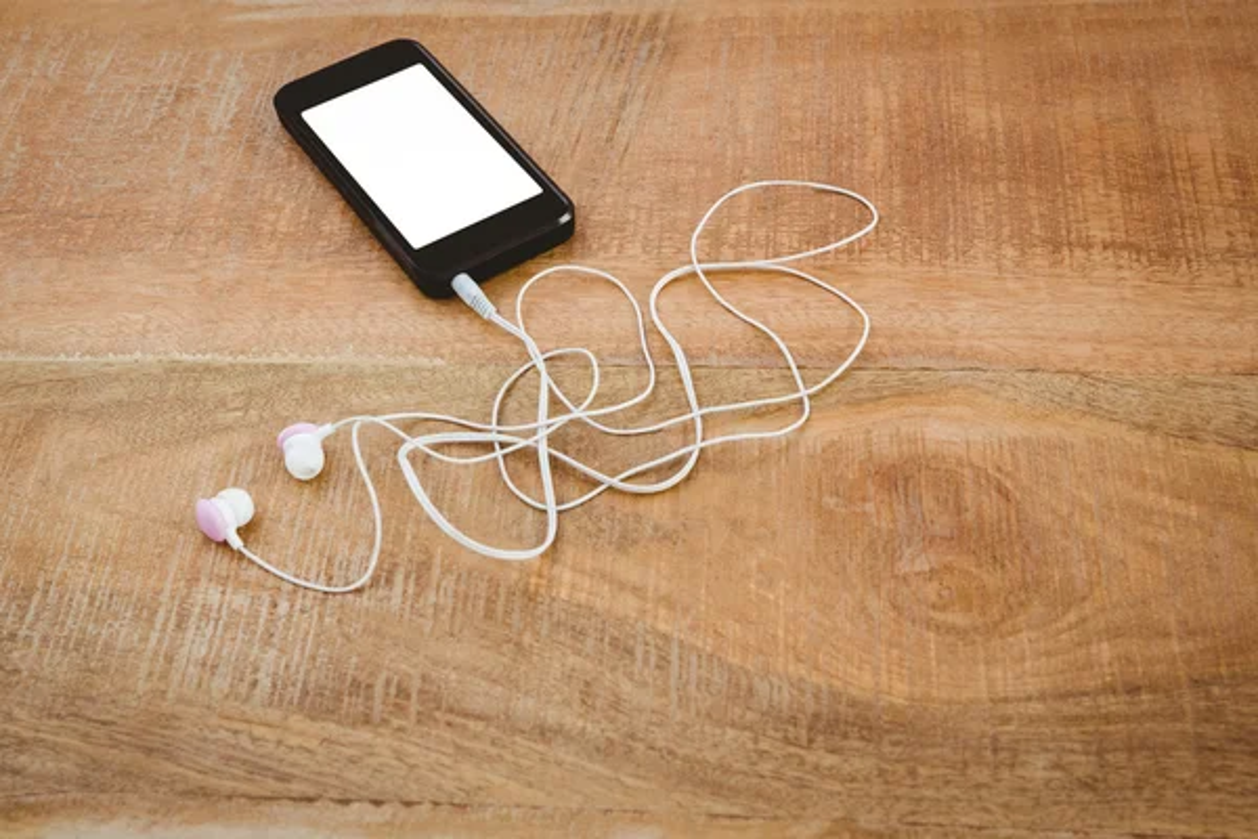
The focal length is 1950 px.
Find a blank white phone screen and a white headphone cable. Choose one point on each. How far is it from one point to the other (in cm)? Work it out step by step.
Blank white phone screen: pixel (420, 156), depth ~ 74.8 cm
White headphone cable: pixel (586, 414), depth ~ 68.9 cm
Offset across the image ~ 11.8 cm
Depth offset = 74.8 - 68.9 = 5.9 cm
Total distance = sqrt(offset across the image**2 + depth offset**2) = sqrt(11.8**2 + 5.9**2) = 13.2 cm
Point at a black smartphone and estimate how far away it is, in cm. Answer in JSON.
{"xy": [424, 166], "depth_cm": 74.4}
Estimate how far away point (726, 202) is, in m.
0.746
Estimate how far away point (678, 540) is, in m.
0.667
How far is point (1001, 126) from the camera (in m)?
0.762
